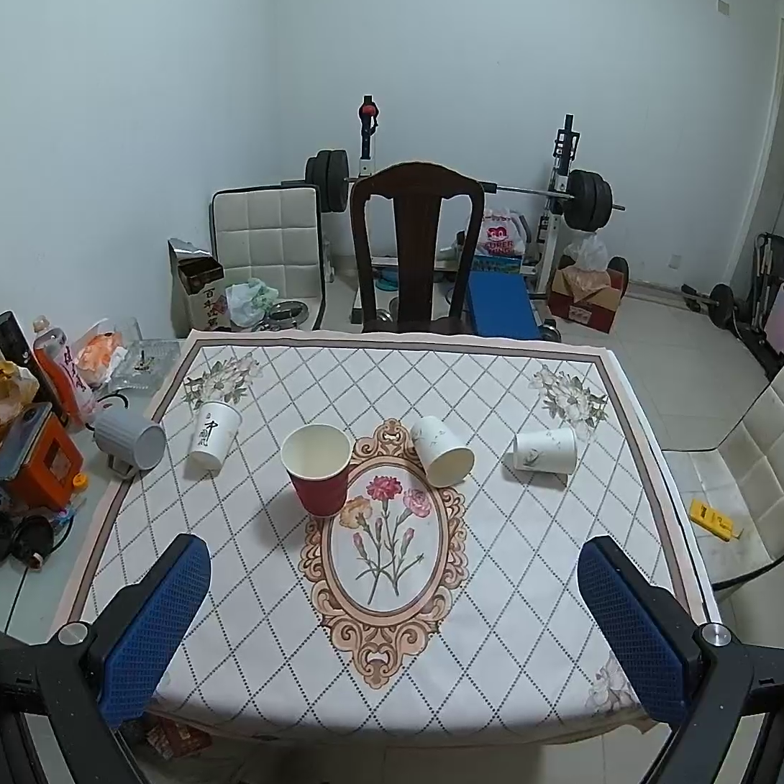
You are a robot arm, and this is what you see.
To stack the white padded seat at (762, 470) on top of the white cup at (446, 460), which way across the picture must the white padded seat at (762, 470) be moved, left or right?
left
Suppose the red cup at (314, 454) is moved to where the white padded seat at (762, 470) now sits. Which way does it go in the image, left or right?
right
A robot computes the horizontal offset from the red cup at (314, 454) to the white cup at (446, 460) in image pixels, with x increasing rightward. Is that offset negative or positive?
positive
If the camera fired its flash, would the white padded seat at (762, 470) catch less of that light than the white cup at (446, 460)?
yes
